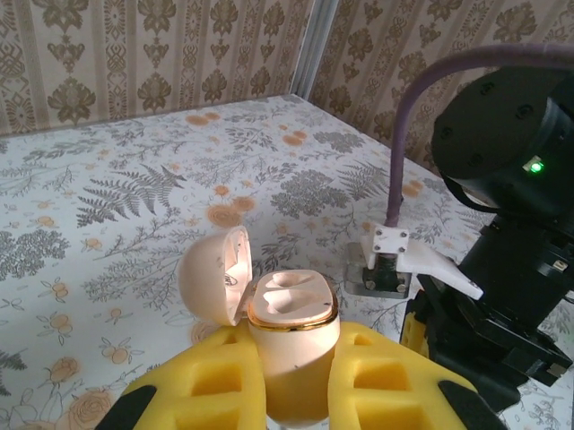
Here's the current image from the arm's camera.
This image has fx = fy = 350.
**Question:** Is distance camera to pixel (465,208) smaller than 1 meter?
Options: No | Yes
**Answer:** Yes

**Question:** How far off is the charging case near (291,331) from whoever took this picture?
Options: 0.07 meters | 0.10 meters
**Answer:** 0.07 meters

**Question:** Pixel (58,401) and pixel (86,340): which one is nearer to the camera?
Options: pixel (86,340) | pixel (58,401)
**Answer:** pixel (58,401)

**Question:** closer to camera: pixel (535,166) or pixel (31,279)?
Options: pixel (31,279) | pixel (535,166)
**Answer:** pixel (535,166)

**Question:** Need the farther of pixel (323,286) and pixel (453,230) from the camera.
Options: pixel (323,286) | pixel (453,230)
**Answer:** pixel (453,230)

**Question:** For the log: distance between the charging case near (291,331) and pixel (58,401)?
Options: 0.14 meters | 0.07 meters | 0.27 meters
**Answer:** 0.27 meters

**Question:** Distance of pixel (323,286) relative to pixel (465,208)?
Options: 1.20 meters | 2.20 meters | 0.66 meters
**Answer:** 0.66 meters

